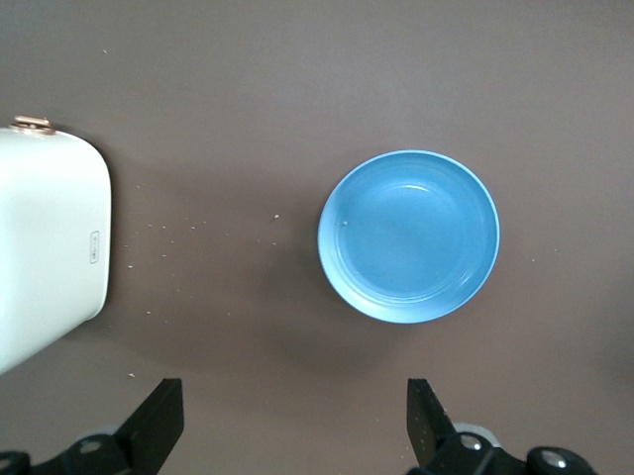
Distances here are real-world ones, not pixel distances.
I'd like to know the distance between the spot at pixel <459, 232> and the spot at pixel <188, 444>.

Looks like 47 centimeters.

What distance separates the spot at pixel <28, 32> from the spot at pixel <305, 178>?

Around 34 centimeters, point to point.

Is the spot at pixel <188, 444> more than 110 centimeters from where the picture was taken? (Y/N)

N

